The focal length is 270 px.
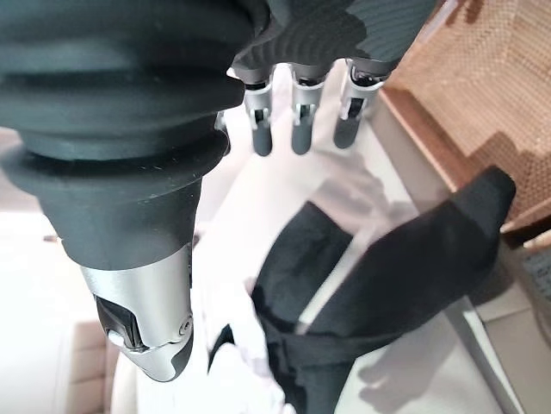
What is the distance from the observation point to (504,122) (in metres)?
0.432

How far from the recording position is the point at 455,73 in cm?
50.2

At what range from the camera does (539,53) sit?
16.05 inches

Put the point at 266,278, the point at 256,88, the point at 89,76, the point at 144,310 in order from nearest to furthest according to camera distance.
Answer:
the point at 89,76 < the point at 144,310 < the point at 256,88 < the point at 266,278

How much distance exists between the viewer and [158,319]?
76 mm

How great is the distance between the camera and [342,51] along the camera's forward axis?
3.92 inches

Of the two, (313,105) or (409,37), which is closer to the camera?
(409,37)

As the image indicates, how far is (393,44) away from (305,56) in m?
0.031

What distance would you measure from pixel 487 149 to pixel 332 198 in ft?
0.859

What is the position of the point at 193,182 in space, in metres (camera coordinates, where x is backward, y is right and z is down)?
(-0.065, -0.017, -0.009)

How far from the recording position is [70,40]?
0.038 m

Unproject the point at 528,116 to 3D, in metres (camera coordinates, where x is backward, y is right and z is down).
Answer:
(-0.409, 0.402, -0.160)

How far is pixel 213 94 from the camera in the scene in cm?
5.5

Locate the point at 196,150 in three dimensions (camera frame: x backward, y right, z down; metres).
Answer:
(-0.060, -0.015, -0.016)

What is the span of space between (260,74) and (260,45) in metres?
0.041

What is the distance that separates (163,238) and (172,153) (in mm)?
21

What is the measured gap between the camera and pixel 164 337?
81 mm

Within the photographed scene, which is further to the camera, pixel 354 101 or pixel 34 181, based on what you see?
pixel 354 101

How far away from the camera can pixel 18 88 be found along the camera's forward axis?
0.132 ft

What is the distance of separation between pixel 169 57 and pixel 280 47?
0.198 feet

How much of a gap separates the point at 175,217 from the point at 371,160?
454 millimetres

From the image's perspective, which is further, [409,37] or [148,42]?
[409,37]

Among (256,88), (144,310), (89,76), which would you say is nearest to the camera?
(89,76)
